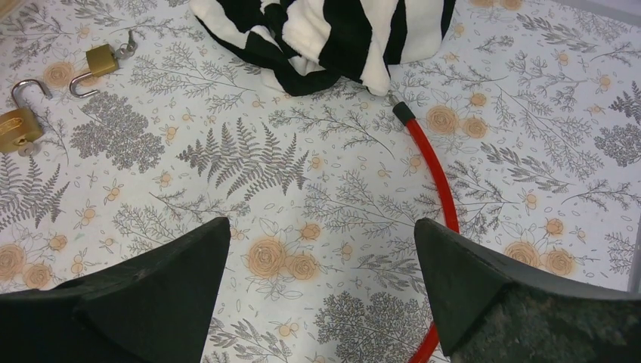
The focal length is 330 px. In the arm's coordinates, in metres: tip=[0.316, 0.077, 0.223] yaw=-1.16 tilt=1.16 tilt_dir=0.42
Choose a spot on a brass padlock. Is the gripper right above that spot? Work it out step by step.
Brass padlock: at (20, 130)
Going straight down, the gripper lands at: (327, 258)
Error right in the picture ~ -0.362 m
Error up in the picture ~ 0.147 m
Picture right, in the arm's axes = (cos(yaw), sin(yaw)) = (cos(-1.16), sin(-1.16)) = (0.399, -0.917)
Picture up, in the arm's axes = (-sin(yaw), cos(yaw)) = (0.917, 0.399)
Move = error right * picture right + error up * picture up = -0.362 * (0.399, -0.917) + 0.147 * (0.917, 0.399) = (-0.010, 0.391) m
New position = tip + move = (0.316, 0.077) + (-0.010, 0.391) = (0.306, 0.468) m
Distance to move = sqrt((-0.010)**2 + 0.391**2) = 0.391 m
Lined up (within 0.02 m)? 0.391 >= 0.02, so no
